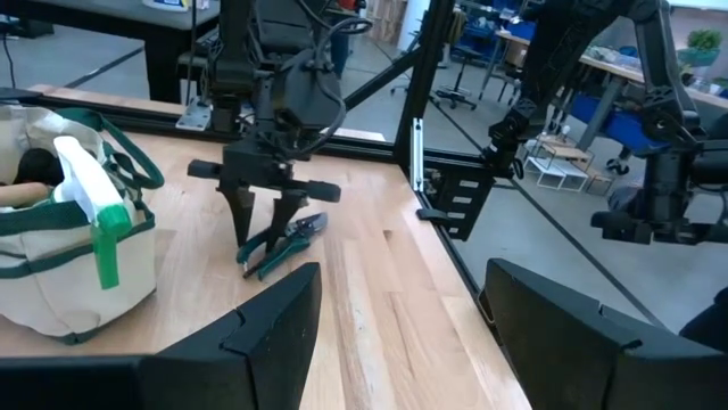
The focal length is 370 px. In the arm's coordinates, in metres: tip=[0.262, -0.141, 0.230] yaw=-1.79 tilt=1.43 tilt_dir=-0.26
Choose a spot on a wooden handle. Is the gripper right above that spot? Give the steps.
Wooden handle: at (24, 194)
Going straight down, the gripper lands: below the image
Error right in the image ≈ -0.260 m
Error up in the image ≈ 0.172 m
Image right, in the arm's axes = (cos(yaw), sin(yaw)) = (cos(-1.79), sin(-1.79)) = (-0.217, -0.976)
Image up, in the arm's axes = (-sin(yaw), cos(yaw)) = (0.976, -0.217)
Move = error right × image right + error up × image up = -0.260 × (-0.217, -0.976) + 0.172 × (0.976, -0.217) = (0.224, 0.216) m
Target = tip + move = (0.262, -0.141) + (0.224, 0.216) = (0.486, 0.075) m
Length of the move = √(0.224² + 0.216²) = 0.311 m
Lined up (within 0.02 m)? 0.311 ≥ 0.02, so no
